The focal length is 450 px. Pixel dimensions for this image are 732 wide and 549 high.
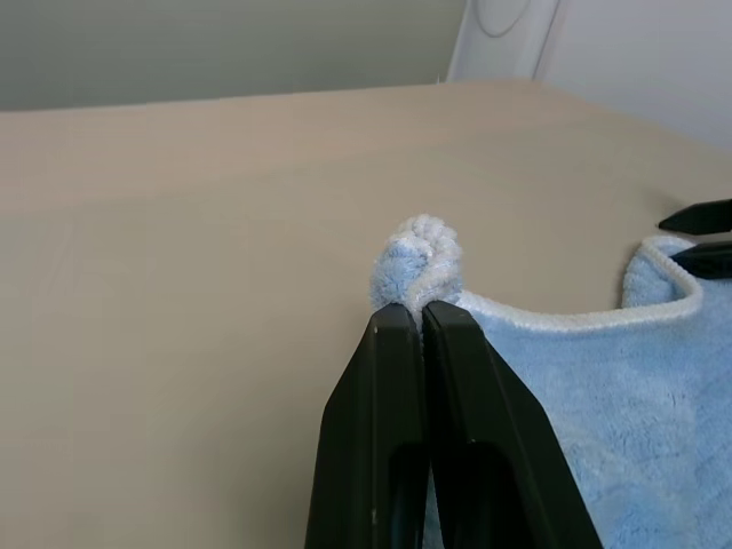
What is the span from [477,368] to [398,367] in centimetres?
1.2

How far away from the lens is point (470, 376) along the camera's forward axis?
0.07 m

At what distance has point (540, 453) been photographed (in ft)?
0.20

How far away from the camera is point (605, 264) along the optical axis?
311 mm

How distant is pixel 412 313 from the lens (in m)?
0.09

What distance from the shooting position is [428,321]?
83 mm

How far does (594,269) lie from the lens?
0.30m

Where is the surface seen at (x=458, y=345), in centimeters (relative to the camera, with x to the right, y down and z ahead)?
(1.5, 1.2, 7.4)

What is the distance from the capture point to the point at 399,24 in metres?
0.80

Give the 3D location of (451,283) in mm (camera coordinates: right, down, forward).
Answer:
(19, 2, 104)

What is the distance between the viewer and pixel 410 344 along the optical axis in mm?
74

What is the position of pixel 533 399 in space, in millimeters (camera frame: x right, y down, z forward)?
(25, 19, 67)

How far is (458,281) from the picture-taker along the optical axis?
0.11 metres

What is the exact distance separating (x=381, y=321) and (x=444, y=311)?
0.01m

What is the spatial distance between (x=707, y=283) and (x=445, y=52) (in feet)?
2.41
